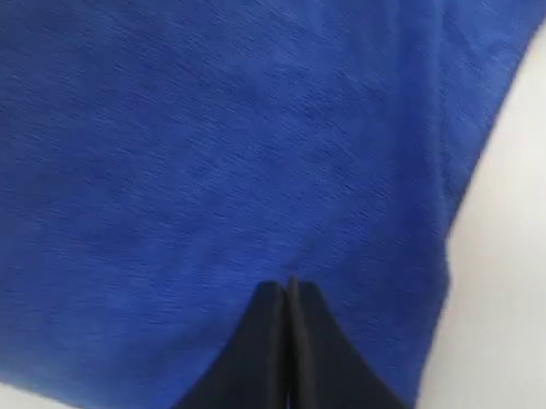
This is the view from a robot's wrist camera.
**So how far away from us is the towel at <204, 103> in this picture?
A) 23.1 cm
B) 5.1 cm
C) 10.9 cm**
A

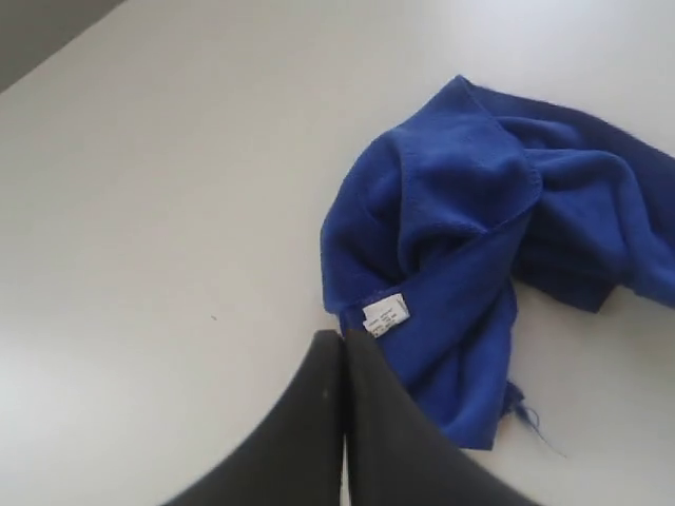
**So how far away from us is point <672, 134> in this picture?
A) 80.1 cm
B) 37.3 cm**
B

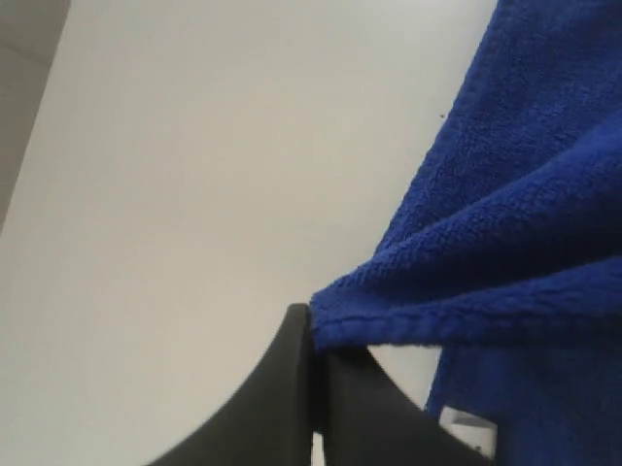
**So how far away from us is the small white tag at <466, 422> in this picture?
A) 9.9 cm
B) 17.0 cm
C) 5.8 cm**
B

